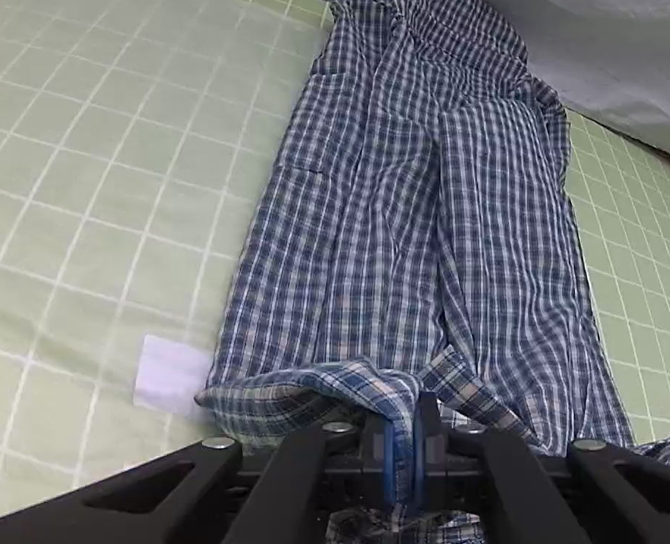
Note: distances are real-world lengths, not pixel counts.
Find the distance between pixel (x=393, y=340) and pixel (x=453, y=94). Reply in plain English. Between pixel (x=393, y=340) and pixel (x=453, y=94), the distance is 28.0cm.
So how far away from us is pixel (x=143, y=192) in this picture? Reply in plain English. In camera coordinates, pixel (x=143, y=192) has a depth of 31.6cm.
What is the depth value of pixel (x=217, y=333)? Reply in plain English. The distance between the lens and pixel (x=217, y=333) is 28.5cm.
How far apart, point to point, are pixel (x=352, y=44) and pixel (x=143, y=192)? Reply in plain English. As the crow flies, pixel (x=352, y=44) to pixel (x=143, y=192) is 23.3cm.
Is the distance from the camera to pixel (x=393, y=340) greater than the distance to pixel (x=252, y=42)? No
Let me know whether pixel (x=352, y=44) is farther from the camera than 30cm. Yes
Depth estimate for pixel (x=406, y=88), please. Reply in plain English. From the viewpoint of this photo, pixel (x=406, y=88) is 42.9cm away.
